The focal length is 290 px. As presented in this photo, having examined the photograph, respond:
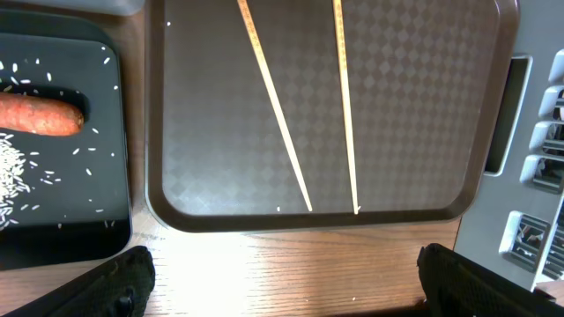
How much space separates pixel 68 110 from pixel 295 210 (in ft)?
0.74

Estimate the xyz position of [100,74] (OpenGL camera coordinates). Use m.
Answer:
(-0.154, 0.071, -0.237)

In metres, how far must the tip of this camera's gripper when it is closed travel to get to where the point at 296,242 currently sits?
0.25

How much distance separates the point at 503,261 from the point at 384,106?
248 mm

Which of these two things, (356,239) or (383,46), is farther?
(356,239)

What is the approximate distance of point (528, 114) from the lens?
337mm

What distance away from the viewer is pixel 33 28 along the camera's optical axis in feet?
0.71

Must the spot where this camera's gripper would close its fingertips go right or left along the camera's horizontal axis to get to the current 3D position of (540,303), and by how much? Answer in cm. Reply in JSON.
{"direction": "right", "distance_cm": 5.3}

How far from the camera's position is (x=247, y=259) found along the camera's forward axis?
32.1cm

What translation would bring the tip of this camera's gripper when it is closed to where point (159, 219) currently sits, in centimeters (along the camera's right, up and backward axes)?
(-11.6, -2.3, -17.2)

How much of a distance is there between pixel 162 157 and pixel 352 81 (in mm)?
208

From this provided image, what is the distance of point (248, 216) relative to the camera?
30.5 centimetres

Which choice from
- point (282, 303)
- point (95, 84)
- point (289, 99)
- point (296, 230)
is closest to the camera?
point (95, 84)

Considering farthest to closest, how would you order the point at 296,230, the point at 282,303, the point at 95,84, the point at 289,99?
the point at 282,303 > the point at 296,230 > the point at 289,99 > the point at 95,84

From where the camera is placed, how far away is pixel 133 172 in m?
0.26

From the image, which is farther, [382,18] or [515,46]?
[515,46]

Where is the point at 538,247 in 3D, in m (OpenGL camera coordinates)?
(0.291, -0.102, -0.325)

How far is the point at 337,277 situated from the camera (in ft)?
1.20

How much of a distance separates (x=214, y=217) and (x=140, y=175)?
0.270ft

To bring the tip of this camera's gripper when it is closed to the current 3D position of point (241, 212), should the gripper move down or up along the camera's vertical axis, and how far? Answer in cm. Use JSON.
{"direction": "down", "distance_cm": 2.3}

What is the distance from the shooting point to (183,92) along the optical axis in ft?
0.85

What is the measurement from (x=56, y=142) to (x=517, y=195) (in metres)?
0.49

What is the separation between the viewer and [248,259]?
12.64 inches

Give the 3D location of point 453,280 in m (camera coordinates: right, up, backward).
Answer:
(0.046, -0.033, -0.077)

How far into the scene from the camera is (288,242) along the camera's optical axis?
33.2cm

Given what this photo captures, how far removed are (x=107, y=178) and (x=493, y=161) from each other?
450mm

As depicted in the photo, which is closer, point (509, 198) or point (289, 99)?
point (289, 99)
